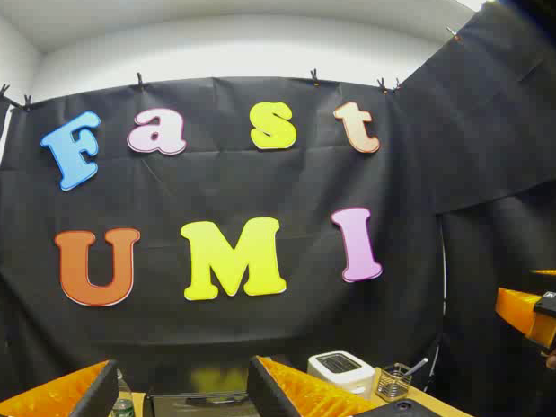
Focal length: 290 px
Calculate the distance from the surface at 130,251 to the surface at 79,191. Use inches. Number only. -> 11.9
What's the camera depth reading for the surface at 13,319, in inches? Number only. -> 23.0
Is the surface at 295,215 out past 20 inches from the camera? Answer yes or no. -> Yes.
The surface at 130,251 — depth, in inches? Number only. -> 31.6
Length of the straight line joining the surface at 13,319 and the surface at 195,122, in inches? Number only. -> 41.4
